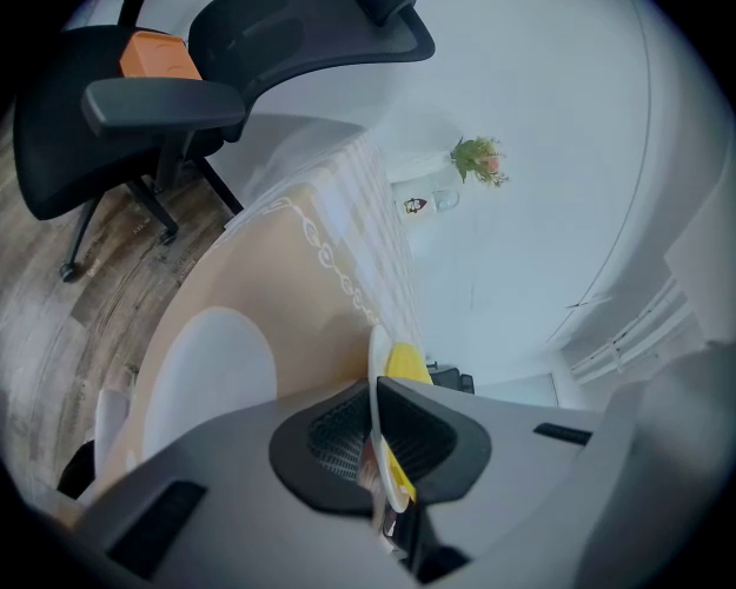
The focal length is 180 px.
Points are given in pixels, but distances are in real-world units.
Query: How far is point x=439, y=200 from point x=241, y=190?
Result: 90.4 cm
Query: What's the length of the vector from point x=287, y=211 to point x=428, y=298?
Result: 116.5 cm
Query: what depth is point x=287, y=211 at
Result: 9.1 cm
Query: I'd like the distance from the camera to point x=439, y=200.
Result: 54.5 cm
